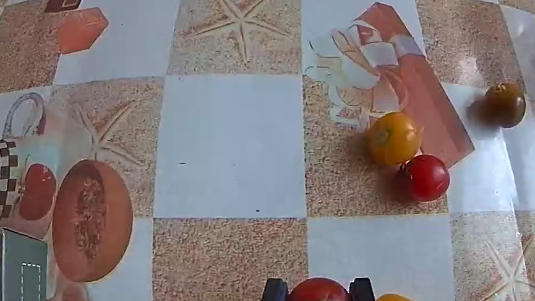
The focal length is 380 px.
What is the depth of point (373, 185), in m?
0.165
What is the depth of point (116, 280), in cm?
14.0
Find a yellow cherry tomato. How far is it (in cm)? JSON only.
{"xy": [393, 136], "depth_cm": 15.2}
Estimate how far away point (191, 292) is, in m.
0.144
